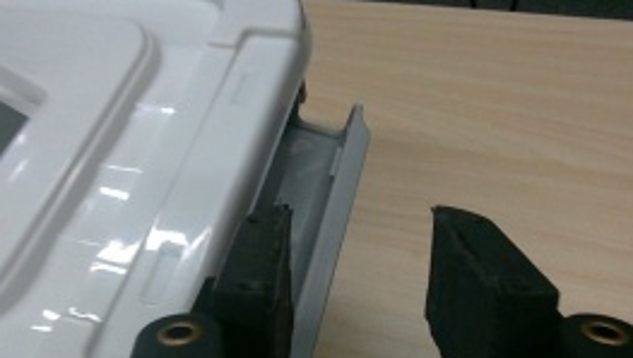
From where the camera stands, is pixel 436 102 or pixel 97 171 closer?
pixel 97 171

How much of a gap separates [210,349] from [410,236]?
0.197 meters

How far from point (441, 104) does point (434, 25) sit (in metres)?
0.073

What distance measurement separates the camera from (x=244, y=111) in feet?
0.452

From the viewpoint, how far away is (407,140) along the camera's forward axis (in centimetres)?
28.8

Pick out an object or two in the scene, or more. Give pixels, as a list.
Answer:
- grey clasp (328, 207)

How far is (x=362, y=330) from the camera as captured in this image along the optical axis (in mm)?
224

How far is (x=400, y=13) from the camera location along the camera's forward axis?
0.357 m

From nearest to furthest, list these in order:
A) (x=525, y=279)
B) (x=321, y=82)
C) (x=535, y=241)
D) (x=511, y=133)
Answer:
(x=525, y=279) < (x=535, y=241) < (x=511, y=133) < (x=321, y=82)

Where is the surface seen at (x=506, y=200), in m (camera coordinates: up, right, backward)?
(-0.011, 0.094, -0.258)

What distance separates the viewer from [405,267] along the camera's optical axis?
240 millimetres

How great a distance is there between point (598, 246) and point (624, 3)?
1.344 meters

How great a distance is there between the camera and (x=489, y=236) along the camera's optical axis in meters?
0.087

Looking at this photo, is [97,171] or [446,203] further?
[446,203]

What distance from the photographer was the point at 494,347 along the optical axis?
7.2cm

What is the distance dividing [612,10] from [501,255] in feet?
4.863

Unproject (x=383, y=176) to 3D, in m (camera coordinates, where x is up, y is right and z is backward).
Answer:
(0.001, 0.035, -0.275)

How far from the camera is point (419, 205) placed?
0.261 metres
